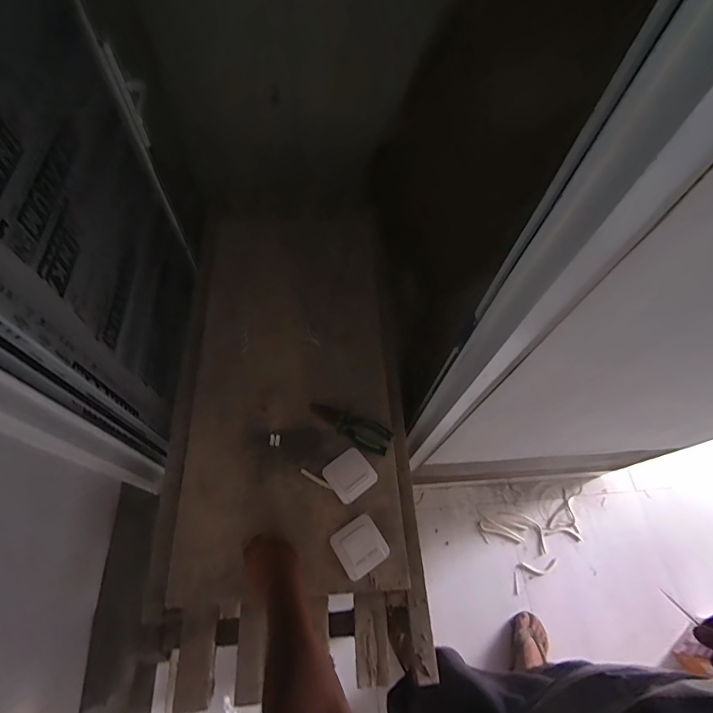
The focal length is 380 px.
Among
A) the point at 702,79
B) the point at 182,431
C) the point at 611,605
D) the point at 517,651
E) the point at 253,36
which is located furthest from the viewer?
the point at 611,605

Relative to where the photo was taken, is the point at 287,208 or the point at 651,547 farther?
the point at 651,547

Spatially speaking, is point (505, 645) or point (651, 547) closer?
point (505, 645)

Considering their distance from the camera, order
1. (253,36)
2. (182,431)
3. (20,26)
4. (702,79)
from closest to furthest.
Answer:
(702,79) < (20,26) < (182,431) < (253,36)

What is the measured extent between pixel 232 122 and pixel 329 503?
2.966 ft

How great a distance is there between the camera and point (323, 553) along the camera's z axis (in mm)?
644

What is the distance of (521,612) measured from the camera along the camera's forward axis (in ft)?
3.813

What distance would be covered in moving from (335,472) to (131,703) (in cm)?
68.5

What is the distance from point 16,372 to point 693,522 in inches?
82.81

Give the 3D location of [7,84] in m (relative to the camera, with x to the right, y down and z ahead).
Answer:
(-0.448, -0.350, 0.494)

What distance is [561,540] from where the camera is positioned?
4.157 feet

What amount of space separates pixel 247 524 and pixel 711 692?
583mm

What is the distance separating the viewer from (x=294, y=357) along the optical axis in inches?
32.78

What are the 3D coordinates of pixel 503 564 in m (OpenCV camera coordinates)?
(0.470, 0.664, 1.226)

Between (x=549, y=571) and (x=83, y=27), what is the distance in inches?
68.75

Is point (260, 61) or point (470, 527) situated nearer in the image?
point (260, 61)

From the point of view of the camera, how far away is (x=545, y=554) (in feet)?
4.112

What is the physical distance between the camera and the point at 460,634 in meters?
1.122

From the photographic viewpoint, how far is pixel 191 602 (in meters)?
0.618

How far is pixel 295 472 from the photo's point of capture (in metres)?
0.712

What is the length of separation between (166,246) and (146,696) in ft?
3.436

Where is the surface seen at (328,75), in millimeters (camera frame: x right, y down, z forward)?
(-64, -636, 869)

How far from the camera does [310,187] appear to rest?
38.60 inches
